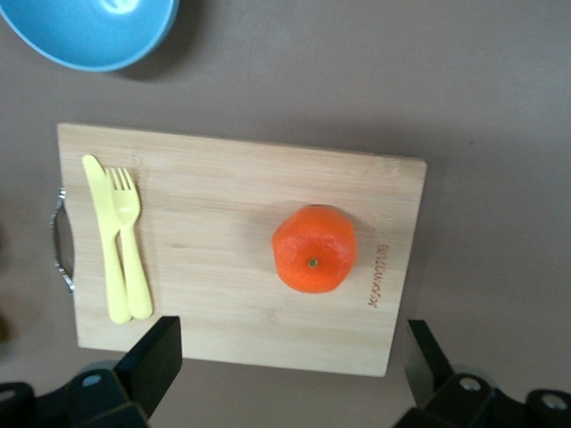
The hand-frame displacement from the fingertips to the orange is 6 mm to the right, 8 mm up and 144 mm forward.
